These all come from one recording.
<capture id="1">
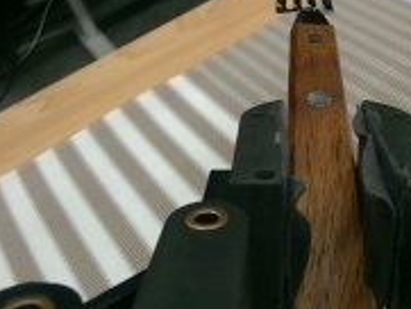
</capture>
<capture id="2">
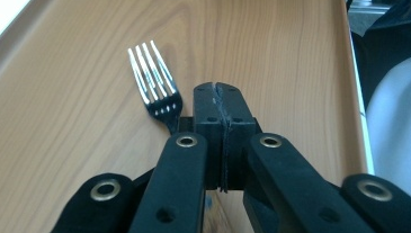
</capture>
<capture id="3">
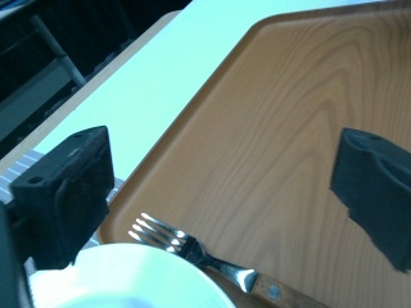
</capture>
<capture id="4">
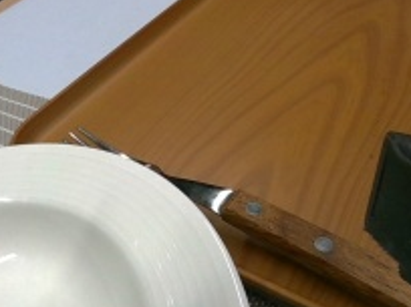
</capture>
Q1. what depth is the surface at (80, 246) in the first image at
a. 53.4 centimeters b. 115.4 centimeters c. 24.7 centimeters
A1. c. 24.7 centimeters

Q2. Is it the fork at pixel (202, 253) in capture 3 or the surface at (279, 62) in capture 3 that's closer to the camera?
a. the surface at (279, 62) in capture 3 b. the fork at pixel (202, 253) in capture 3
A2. b. the fork at pixel (202, 253) in capture 3

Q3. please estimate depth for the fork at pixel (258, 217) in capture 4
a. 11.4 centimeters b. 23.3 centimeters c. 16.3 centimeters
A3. c. 16.3 centimeters

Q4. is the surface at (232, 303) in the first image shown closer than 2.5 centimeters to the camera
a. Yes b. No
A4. b. No

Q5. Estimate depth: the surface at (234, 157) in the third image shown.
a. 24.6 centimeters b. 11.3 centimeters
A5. a. 24.6 centimeters

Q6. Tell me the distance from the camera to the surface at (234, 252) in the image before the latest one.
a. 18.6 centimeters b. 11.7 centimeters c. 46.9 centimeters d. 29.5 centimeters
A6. a. 18.6 centimeters

